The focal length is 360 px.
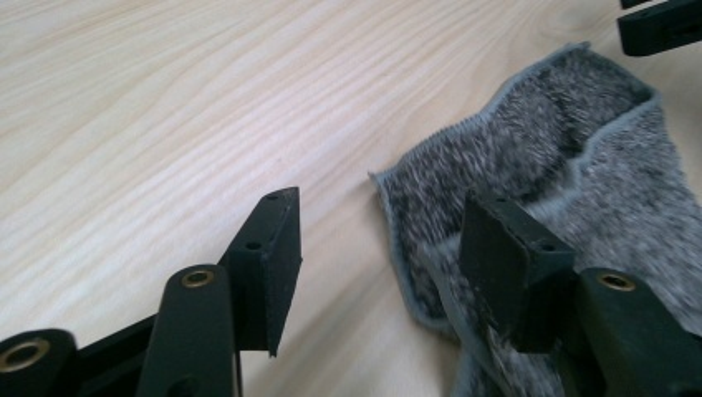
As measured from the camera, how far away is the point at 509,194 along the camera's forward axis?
0.181m

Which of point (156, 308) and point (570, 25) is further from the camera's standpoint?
point (570, 25)

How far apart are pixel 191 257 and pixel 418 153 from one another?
114 mm

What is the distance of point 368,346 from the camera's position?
0.142 metres

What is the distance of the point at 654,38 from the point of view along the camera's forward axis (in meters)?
0.185

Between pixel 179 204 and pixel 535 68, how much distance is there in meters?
0.219

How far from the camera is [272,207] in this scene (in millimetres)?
93

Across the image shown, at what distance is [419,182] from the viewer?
173 millimetres

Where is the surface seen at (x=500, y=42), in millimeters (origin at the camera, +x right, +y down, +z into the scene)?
(99, -104, 237)

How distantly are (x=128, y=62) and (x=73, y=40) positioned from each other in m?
0.030

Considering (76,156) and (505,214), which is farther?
(76,156)

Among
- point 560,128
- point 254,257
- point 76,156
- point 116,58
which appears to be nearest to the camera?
point 254,257

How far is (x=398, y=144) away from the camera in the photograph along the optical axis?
18.6cm

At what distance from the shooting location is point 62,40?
0.590 feet

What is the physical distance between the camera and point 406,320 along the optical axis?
148mm

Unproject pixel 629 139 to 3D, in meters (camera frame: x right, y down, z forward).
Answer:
(0.163, -0.035, 0.208)

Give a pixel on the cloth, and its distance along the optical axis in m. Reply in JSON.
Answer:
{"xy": [581, 157], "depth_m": 0.193}

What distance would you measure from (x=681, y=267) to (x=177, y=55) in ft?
0.901
